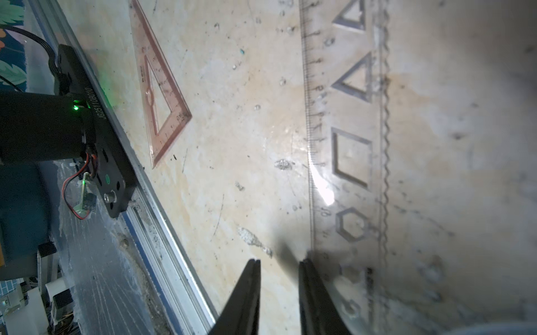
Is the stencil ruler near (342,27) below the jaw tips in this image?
no
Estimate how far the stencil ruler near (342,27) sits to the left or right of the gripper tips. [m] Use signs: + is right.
+0.024
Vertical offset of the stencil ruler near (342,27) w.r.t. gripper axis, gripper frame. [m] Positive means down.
-0.099
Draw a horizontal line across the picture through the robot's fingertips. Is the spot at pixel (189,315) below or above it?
below
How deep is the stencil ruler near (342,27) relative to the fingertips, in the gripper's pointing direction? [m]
0.023
